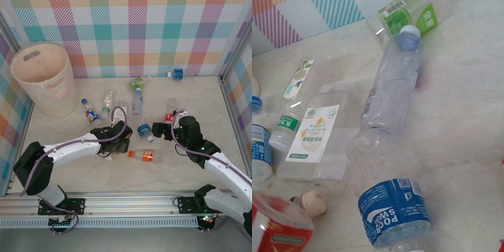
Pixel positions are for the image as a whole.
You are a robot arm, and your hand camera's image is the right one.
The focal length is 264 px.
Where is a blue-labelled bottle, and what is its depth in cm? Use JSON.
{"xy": [392, 210], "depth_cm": 23.6}
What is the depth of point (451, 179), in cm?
29.1
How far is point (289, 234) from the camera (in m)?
0.220
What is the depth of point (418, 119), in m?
0.350
